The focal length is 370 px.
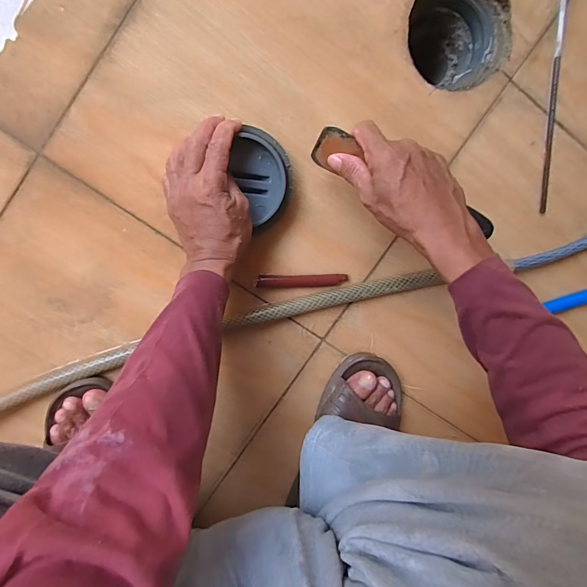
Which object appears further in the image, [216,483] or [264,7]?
[216,483]

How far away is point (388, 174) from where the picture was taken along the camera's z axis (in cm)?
33.7

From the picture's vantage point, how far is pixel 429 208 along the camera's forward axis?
33.1 cm

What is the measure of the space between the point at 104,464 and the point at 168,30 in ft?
1.388

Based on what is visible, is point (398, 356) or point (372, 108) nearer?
point (372, 108)

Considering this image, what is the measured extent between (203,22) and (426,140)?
0.293 metres

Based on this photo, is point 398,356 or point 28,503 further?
point 398,356

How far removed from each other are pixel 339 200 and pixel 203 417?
0.966ft

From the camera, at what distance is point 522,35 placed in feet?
1.437

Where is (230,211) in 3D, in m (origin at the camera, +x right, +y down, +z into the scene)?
(-0.064, -0.083, 0.358)

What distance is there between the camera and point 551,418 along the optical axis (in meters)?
0.305

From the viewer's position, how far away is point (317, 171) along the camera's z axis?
439 mm

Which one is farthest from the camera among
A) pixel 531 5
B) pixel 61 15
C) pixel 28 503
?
pixel 531 5

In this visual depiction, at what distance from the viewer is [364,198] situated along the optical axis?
0.365m

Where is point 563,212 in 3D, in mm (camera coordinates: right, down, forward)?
(350, -109, 501)

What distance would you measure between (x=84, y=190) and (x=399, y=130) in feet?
1.240

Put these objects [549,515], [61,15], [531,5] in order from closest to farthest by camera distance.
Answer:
[549,515] < [61,15] < [531,5]

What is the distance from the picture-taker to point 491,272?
32.2 cm

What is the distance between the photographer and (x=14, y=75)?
0.364m

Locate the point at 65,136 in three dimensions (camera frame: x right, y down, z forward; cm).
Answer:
(-25.6, -17.7, 38.6)

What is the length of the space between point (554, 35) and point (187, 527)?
634mm

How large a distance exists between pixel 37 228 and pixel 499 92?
57.5 cm

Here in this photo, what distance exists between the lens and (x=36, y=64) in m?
0.363
